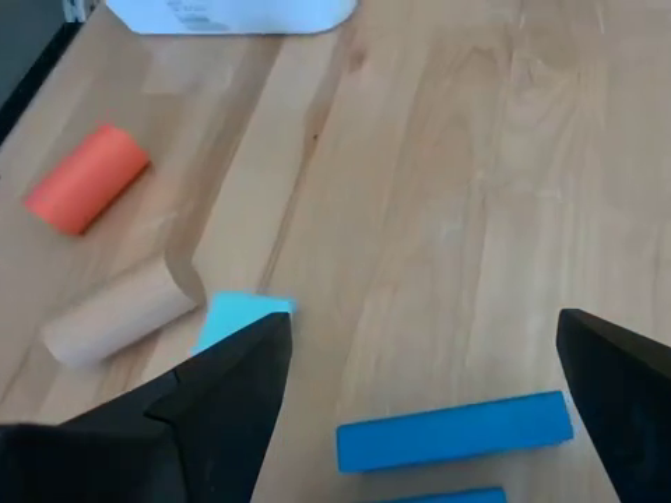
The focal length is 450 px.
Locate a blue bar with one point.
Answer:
(455, 432)

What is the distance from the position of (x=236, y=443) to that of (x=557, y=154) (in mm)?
184

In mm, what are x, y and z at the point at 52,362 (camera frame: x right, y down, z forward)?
(-135, 54, 231)

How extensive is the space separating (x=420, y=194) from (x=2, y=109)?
31.3 cm

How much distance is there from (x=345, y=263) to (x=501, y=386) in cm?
8.4

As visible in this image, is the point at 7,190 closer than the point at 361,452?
No

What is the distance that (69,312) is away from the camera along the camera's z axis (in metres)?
0.203

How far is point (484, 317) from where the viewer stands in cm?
17.5

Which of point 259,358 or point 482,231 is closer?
point 259,358

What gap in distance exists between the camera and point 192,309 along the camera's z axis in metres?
0.220

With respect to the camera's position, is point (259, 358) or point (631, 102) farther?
point (631, 102)

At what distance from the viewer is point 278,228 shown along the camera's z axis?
8.88 inches

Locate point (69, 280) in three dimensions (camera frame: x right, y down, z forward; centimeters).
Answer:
(-13.9, 1.5, 25.2)

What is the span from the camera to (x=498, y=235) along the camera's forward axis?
0.189m

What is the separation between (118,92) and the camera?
1.037 feet

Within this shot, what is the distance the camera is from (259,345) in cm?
8.7

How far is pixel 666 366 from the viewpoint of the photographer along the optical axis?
2.74 inches

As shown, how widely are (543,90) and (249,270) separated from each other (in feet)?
0.553
